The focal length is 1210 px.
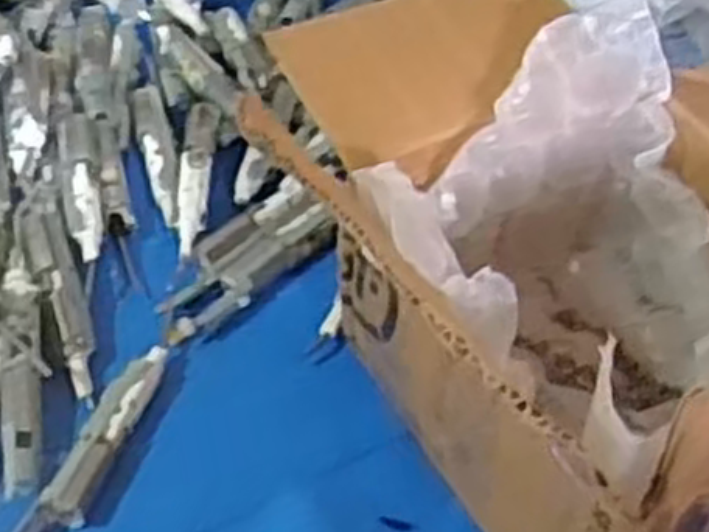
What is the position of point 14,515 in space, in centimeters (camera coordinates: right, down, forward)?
(-14.2, 10.5, 50.0)

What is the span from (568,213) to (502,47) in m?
0.081

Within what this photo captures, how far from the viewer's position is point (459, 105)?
1.726 feet

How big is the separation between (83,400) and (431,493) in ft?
0.543

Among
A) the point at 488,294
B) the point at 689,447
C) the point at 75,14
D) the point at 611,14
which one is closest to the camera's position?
the point at 689,447

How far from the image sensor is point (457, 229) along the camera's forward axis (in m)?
0.533

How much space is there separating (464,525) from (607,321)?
0.413ft

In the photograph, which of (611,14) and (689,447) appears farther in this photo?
(611,14)

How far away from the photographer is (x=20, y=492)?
50.1 centimetres

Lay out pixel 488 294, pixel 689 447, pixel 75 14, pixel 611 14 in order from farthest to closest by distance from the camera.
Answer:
1. pixel 75 14
2. pixel 611 14
3. pixel 488 294
4. pixel 689 447

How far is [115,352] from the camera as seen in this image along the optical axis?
56.6 cm

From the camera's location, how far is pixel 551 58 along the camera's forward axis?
525mm

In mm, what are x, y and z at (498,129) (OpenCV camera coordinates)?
(61, -58, 514)

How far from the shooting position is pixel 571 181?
548mm

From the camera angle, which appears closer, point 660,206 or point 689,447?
point 689,447

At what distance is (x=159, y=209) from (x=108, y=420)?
145mm

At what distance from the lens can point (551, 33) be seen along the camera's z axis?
52.0cm

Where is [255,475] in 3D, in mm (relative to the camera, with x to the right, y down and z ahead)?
(-42, 90, 515)

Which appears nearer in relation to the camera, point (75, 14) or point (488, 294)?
point (488, 294)

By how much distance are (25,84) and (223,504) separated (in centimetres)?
27.3

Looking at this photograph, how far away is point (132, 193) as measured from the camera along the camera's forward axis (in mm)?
637

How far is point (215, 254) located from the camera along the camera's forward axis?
0.596 meters

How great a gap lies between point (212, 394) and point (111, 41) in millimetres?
273
